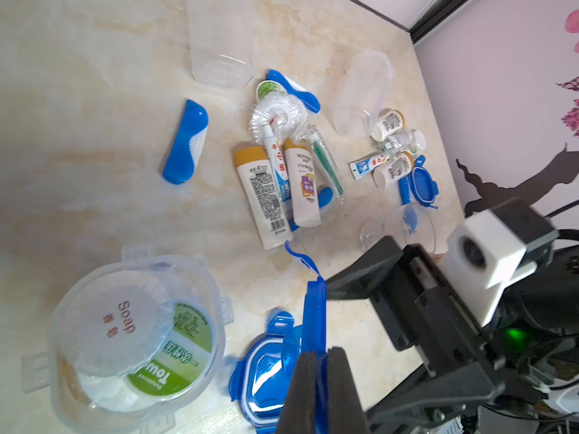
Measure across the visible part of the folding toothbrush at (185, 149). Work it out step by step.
Actual span ≈ 9.7 cm
Edge pixels: (173, 184), (201, 105)
Apparent span = √((201 − 173)² + (184 − 105)²) = 84 px
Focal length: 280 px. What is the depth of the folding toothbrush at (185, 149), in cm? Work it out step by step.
Distance = focal length × actual span / apparent span = 280 × 9.7 / 84 = 32.3 cm
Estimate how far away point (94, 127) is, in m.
0.268
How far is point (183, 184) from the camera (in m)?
0.307
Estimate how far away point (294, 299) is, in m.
0.358
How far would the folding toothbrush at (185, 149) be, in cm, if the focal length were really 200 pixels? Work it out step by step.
Distance = focal length × actual span / apparent span = 200 × 9.7 / 84 = 23.1 cm
